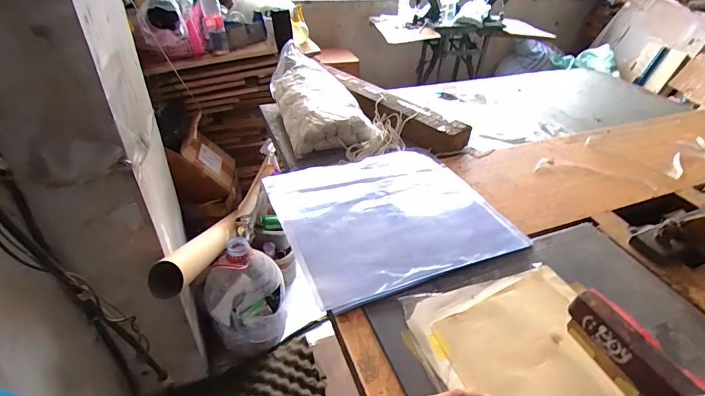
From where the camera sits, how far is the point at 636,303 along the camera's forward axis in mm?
481

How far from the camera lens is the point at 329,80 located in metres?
0.832

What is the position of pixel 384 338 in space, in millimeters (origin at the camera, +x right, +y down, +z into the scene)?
(35, 153, 416)

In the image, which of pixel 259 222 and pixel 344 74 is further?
pixel 259 222

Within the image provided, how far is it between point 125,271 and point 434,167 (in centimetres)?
74.0

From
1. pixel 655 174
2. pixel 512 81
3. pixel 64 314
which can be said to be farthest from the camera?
pixel 512 81

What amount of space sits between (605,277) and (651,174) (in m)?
0.364

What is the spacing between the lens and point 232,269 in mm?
1074

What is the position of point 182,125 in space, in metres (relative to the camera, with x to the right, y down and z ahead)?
(-0.600, -0.258, 1.343)

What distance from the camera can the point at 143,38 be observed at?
1.282 metres

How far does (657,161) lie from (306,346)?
1.082 metres

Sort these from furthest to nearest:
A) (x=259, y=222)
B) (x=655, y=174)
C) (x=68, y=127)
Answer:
(x=259, y=222) → (x=655, y=174) → (x=68, y=127)

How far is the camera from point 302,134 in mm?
722

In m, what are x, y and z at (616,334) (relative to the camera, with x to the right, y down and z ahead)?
(0.249, 0.129, 0.358)

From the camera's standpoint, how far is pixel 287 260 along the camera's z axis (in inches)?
58.14

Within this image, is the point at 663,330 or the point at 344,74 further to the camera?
the point at 344,74

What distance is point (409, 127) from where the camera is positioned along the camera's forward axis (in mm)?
777

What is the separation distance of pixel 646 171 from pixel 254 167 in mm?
1495

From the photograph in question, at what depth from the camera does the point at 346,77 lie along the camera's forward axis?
0.956 meters

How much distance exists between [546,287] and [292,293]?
123.6 centimetres

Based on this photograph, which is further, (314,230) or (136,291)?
(136,291)

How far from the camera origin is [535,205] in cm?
62.7

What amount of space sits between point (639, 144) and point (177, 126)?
135.4cm
